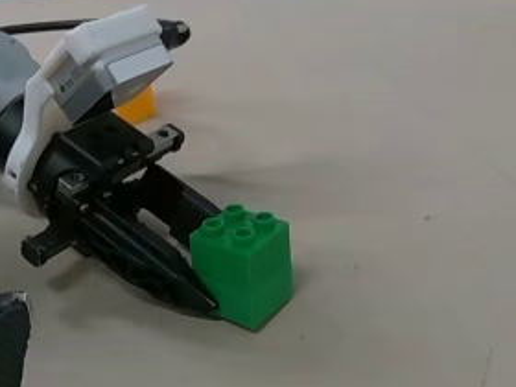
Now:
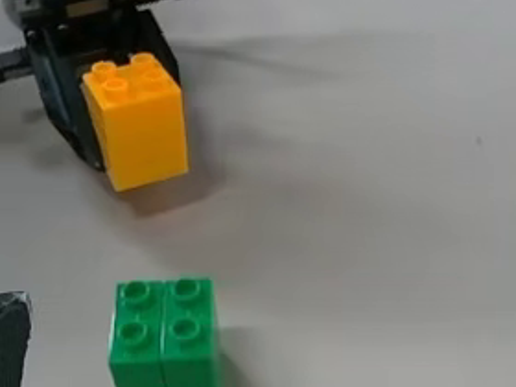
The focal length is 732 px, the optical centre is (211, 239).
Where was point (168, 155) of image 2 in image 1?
moved
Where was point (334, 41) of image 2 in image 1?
[225, 176]
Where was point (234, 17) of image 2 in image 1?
hidden
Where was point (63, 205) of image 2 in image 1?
out of view
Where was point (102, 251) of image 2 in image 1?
out of view
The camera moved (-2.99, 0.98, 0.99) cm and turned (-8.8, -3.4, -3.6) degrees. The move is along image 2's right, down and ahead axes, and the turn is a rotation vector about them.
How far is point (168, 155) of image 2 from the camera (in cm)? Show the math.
Match in image 1: it moved, so can't triangulate
Depth: about 28.1 cm
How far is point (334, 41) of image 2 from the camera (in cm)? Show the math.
Match in image 1: (225, 176)
Lens distortion: small
Without the rotation = (225, 176) rotated by (8.8, 3.4, 3.6) degrees = (277, 62)
Shift in x = 277 - 334 = -57 px
Pixels from centre = 277 - 211 = 66 px
Depth = (focal length * move right - pixels from centre * move ahead) / shift = (732 * (-2.99) - 66 * 0.99) / (-57) = (-2188.68 - 65.34) / (-57) = -2254.02 / (-57) = 39.5 cm
